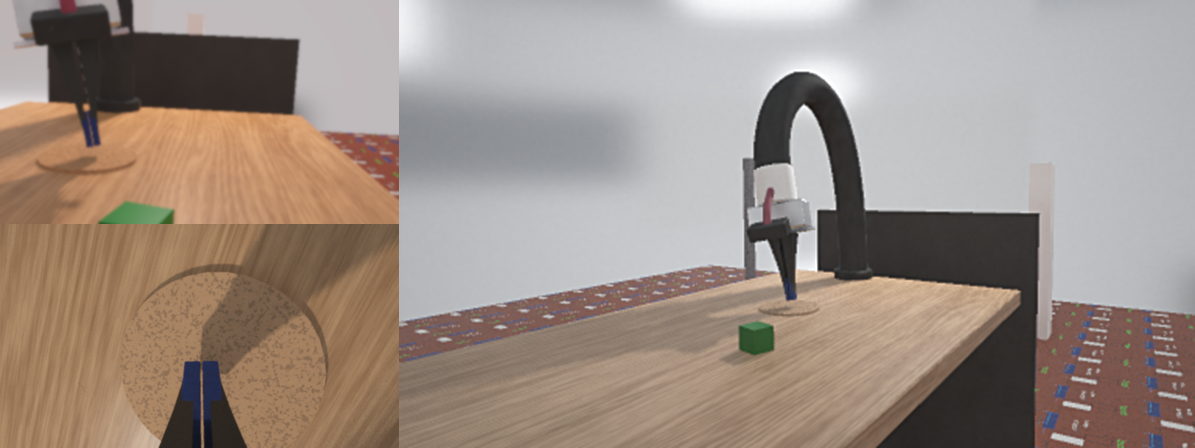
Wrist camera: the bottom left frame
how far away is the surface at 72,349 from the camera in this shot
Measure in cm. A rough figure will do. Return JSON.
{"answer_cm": 15}
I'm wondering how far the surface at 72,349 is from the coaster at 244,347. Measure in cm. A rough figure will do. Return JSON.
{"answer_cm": 10}
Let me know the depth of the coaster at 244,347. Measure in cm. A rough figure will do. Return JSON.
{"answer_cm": 13}
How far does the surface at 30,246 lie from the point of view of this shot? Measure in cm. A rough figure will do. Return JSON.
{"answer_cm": 14}
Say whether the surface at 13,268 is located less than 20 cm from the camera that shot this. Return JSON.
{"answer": true}
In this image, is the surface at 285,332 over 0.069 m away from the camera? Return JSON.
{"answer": true}
